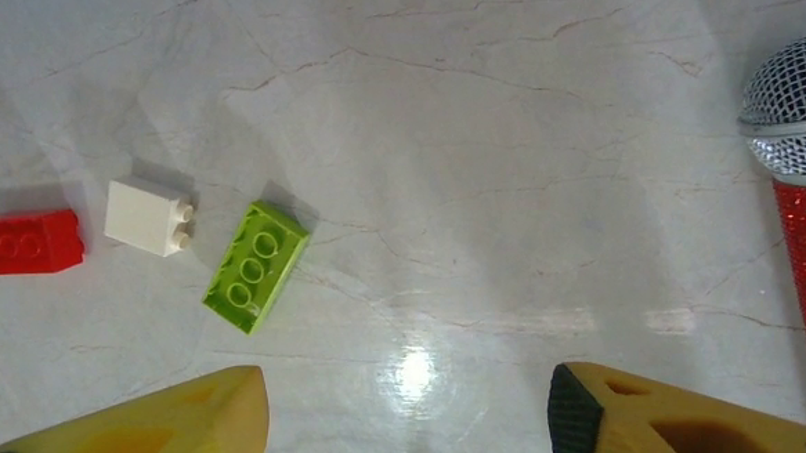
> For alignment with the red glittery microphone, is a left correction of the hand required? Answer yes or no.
no
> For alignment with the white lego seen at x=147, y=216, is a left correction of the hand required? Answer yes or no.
yes
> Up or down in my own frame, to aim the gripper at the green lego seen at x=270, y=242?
down
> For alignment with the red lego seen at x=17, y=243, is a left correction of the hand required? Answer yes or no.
yes
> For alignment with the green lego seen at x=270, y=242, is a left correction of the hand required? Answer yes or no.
yes
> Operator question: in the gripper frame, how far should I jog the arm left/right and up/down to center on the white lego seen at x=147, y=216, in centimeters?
13.1 centimeters left, then 6.2 centimeters down
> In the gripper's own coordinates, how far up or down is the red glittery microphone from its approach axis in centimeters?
1.8 centimeters up
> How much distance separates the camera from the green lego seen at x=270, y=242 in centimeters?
26.9 centimeters
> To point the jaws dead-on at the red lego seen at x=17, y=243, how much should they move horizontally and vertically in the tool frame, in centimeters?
21.1 centimeters left, then 8.4 centimeters down
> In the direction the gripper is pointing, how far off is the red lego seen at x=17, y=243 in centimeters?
18.1 centimeters
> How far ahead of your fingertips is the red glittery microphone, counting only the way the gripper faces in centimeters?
9.7 centimeters
